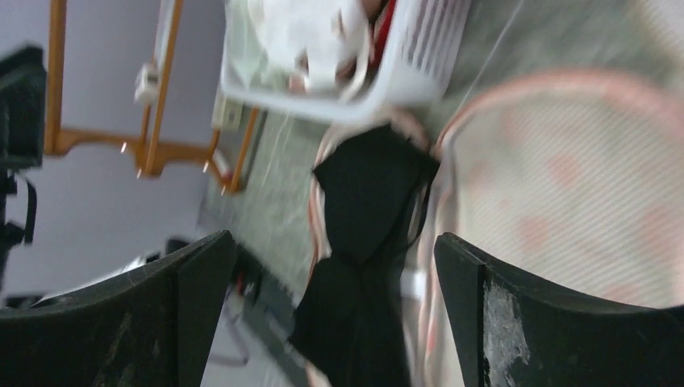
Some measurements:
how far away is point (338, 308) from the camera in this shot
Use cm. 34.9 centimeters, roughly.
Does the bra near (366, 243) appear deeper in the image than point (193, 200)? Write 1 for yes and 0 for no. 0
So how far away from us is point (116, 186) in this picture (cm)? 77.6 centimeters.
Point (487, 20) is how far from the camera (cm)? The depth is 28.0 centimeters.
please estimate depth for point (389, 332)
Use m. Roughly 0.301 meters from the viewpoint.
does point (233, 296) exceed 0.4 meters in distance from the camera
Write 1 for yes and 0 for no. 1
